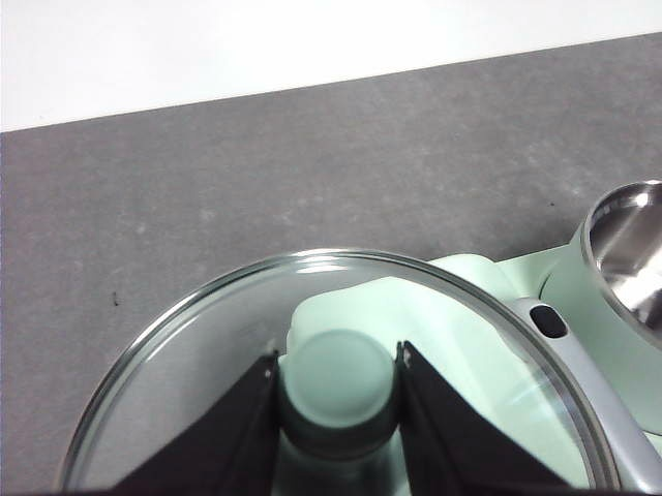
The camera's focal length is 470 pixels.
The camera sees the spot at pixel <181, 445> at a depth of 8 centimetres.
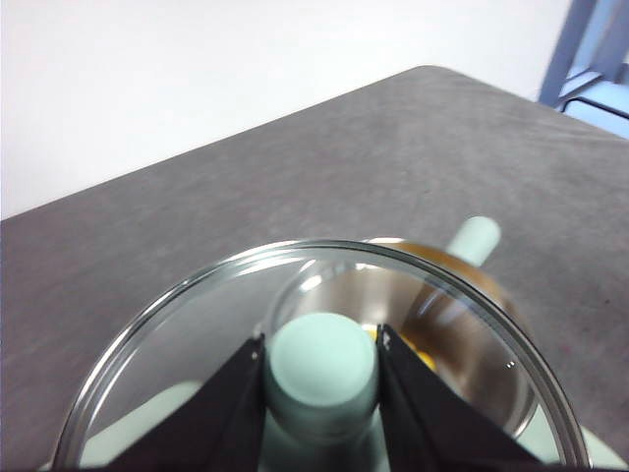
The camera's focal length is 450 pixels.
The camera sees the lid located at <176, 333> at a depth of 17 centimetres.
